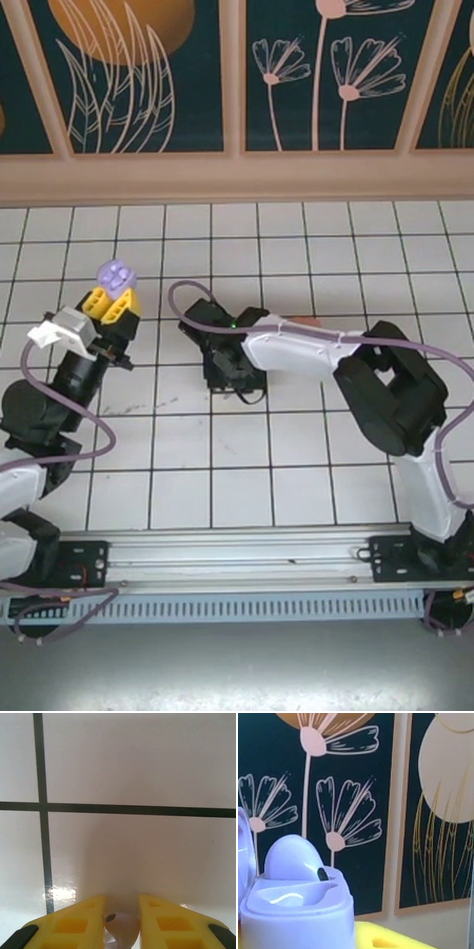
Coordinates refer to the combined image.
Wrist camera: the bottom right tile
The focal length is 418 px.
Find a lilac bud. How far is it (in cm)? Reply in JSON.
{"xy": [293, 854], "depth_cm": 8.7}
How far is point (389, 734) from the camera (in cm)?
75.1
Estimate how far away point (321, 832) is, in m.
0.69
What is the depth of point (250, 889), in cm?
8.5
